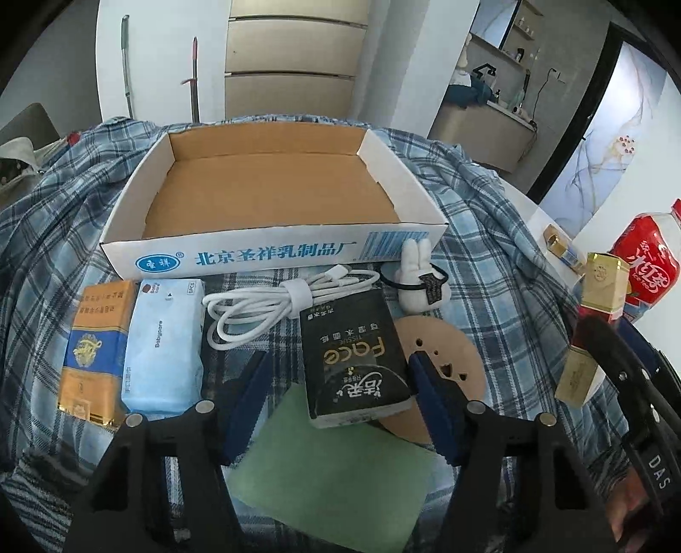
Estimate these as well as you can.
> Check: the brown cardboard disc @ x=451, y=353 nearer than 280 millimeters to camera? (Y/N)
Y
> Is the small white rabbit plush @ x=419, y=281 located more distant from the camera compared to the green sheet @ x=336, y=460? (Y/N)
Y
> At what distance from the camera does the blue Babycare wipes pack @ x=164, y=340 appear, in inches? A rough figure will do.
That's 4 inches.
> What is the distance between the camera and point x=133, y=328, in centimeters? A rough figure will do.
Roughly 10 centimeters from the viewpoint.
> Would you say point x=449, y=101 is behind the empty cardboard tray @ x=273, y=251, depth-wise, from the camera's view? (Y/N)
Y
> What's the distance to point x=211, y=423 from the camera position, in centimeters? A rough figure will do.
Maybe 7 centimeters.
